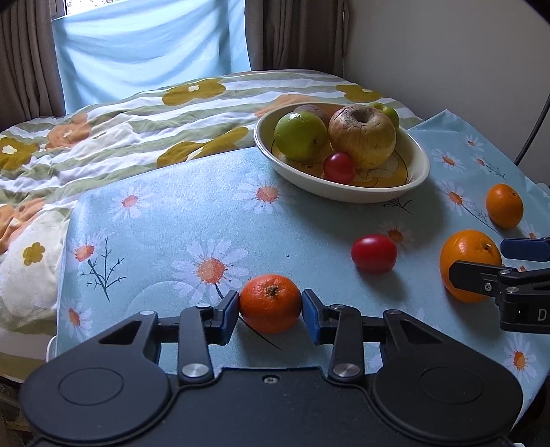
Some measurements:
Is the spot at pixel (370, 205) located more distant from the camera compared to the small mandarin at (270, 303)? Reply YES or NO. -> YES.
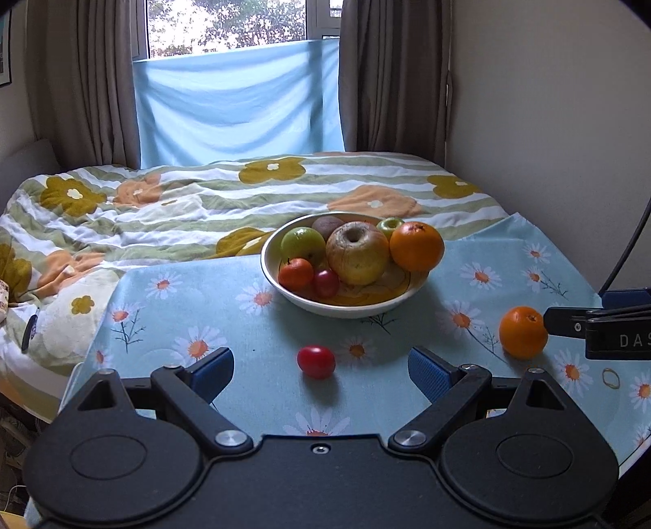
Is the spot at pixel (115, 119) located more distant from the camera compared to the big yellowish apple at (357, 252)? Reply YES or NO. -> YES.
